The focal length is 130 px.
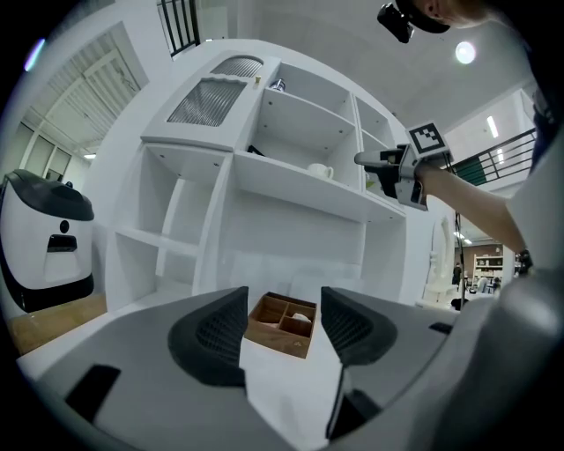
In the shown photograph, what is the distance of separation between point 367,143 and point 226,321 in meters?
0.740

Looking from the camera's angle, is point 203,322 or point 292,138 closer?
point 203,322

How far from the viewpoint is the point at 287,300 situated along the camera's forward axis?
0.460 metres

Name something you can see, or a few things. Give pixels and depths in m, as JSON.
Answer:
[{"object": "small cup", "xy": [319, 170], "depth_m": 0.437}]

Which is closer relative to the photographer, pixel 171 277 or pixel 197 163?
pixel 197 163

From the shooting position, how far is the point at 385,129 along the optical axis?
568mm

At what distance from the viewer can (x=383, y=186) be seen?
0.256 m

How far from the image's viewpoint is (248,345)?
0.292m

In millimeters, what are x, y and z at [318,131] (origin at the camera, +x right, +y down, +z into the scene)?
(159, -417, 514)

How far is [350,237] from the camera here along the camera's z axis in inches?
26.24

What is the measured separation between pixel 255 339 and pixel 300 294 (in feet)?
0.938

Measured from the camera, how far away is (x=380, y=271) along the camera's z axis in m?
0.530

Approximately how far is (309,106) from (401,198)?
460 mm

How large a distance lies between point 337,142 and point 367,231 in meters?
0.492

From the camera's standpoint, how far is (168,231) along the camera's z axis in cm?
49.0

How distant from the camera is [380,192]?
0.596m

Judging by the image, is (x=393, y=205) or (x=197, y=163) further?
(x=393, y=205)

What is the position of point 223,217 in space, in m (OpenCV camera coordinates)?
(-0.172, -0.022, 0.365)
